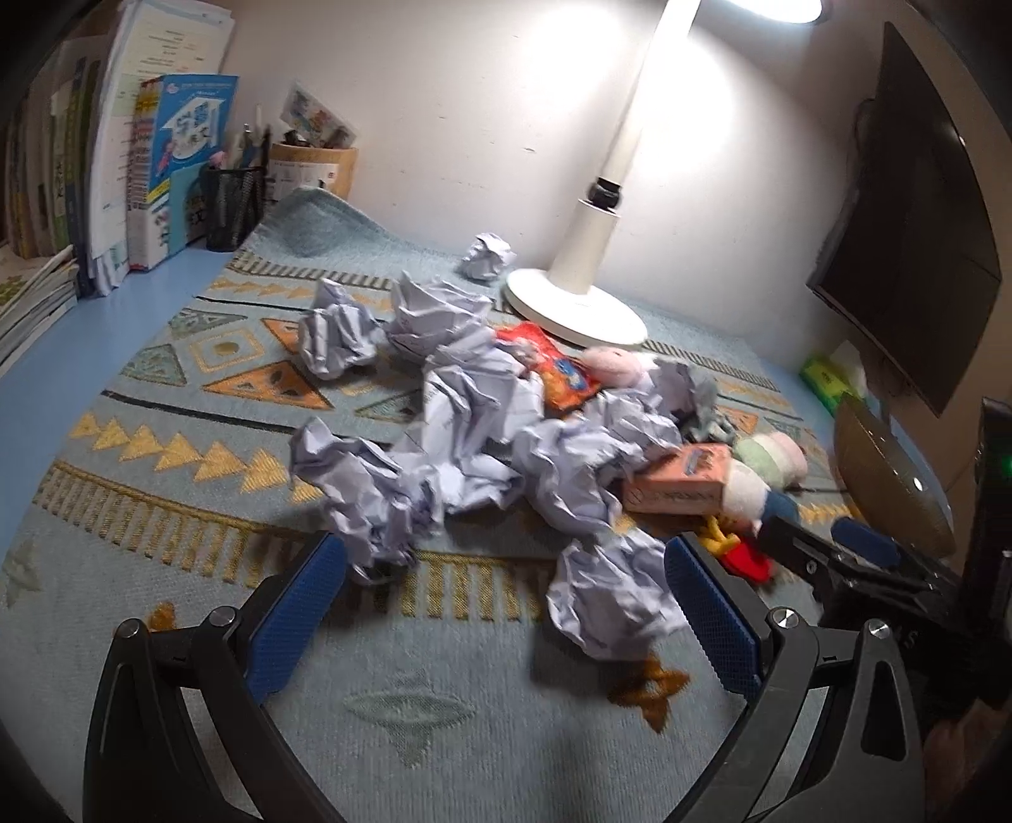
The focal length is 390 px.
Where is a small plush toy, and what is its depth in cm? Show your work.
Pixel: (613, 367)
Edge pixels: (584, 367), (643, 367)
Apparent span = 643 - 584 = 59 px
Actual span ≈ 4.1 cm
Depth = focal length · actual span / apparent span = 390 · 4.1 / 59 = 27.1 cm
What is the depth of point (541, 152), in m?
0.357
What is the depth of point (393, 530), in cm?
11.9
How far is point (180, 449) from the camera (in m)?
0.141
